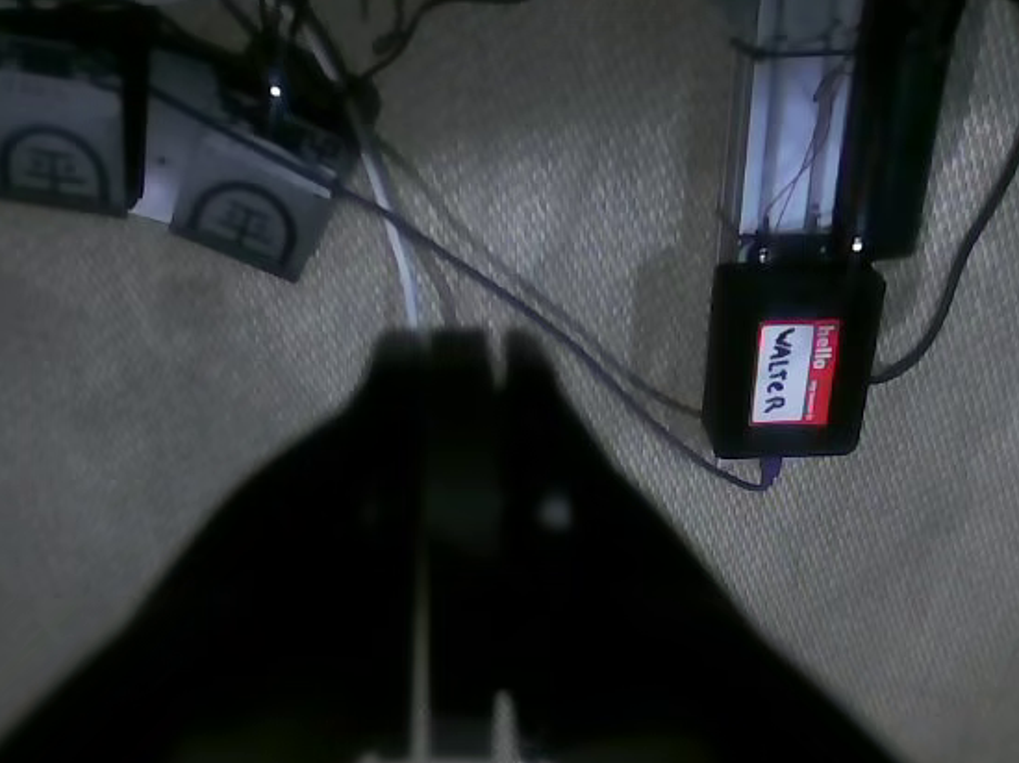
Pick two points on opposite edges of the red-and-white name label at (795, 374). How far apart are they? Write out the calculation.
True size ≈ 7.4 cm
Endpoints: (791, 424), (801, 321)
Size in pixels = √((801 - 791)² + (424 - 321)²) = 103 px
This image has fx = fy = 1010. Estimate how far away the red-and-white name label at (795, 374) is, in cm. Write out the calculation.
Distance from the camera = focal length · true size / size in pixels = 1010 · 7.4 / 103 = 72.6 cm
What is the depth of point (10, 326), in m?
0.724
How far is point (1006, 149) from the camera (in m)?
0.670
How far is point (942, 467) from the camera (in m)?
0.797
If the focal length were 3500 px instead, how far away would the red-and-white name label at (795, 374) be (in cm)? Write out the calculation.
Distance from the camera = focal length · true size / size in pixels = 3500 · 7.4 / 103 = 251.5 cm
